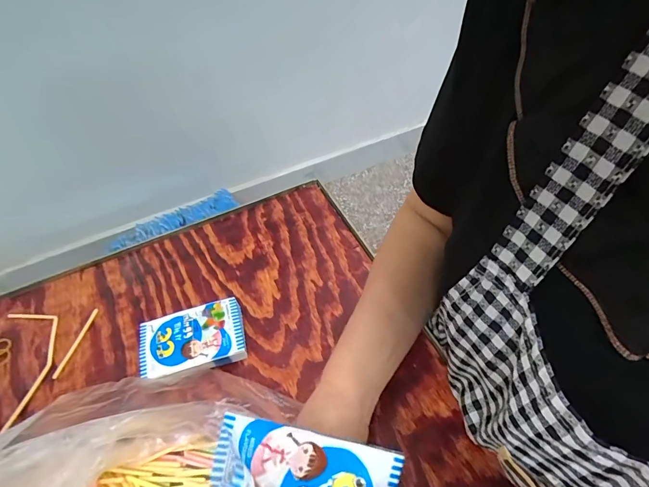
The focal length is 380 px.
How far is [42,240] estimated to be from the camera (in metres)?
1.11

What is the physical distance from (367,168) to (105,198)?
3.016ft

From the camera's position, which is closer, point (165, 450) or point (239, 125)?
point (165, 450)

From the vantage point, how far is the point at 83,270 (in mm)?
500

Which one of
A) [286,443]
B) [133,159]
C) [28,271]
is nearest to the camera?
[286,443]

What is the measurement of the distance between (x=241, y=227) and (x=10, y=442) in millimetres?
339

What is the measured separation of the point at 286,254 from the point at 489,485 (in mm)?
323

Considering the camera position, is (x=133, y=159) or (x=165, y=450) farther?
(x=133, y=159)

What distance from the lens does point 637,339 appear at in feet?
0.54

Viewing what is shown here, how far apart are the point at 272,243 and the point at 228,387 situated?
0.21m

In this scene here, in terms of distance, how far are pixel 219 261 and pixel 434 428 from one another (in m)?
0.32

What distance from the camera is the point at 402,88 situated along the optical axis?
1398 mm

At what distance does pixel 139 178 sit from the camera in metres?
1.05

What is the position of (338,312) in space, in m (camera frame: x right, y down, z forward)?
(0.016, 0.078, 0.440)

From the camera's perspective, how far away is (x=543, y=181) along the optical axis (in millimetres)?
195

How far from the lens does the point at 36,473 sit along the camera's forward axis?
281 mm

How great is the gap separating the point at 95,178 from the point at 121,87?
0.39 meters

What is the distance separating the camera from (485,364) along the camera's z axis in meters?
0.25

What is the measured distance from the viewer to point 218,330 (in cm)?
41.0

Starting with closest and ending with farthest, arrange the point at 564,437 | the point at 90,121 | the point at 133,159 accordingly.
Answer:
1. the point at 564,437
2. the point at 90,121
3. the point at 133,159

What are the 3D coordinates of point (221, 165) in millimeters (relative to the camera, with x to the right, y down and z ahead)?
(-315, -238, 1177)

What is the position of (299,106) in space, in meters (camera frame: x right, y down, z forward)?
(-0.073, -0.406, 1.138)

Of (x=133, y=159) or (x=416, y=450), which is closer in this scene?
(x=416, y=450)
